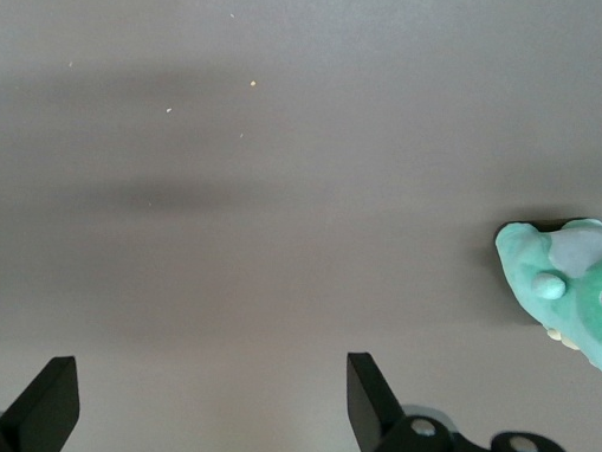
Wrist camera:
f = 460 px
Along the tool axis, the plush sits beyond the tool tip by 0.21 metres.
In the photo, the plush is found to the right of the gripper.
